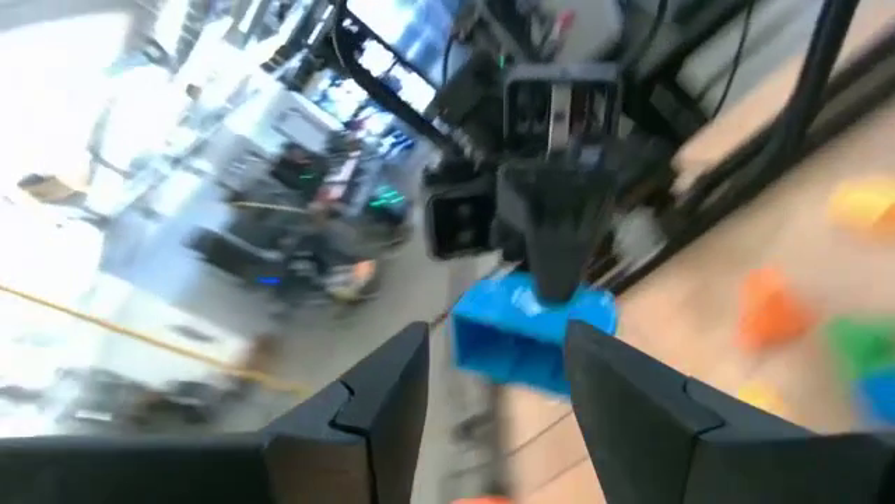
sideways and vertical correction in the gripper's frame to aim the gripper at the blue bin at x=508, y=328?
right: 1.2 centimeters / down: 3.0 centimeters
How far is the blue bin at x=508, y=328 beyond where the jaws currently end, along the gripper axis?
about 5.8 centimeters
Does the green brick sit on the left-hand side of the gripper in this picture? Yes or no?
no
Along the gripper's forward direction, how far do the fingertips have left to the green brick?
about 22.2 centimeters
